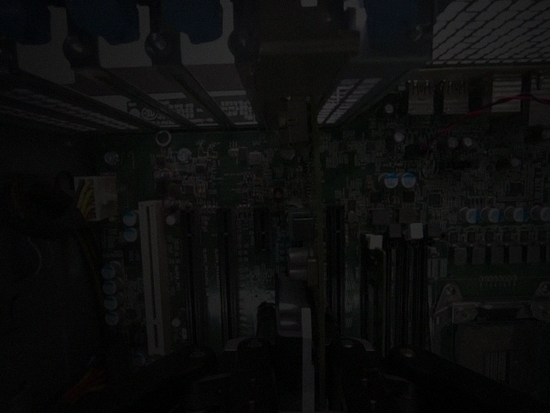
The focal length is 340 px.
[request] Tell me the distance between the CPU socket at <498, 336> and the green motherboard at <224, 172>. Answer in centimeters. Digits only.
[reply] 18.6
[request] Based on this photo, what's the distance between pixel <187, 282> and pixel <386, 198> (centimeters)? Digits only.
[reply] 12.4
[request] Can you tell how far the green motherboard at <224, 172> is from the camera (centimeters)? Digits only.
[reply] 19.1
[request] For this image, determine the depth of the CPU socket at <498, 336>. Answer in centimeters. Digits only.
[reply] 19.6
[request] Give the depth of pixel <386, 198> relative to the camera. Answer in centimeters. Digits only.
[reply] 19.2
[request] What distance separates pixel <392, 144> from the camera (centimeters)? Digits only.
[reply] 18.6
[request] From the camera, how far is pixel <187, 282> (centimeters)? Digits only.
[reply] 19.5
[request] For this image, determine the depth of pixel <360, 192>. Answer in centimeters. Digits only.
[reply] 19.2
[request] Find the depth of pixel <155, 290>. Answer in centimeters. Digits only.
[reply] 18.6
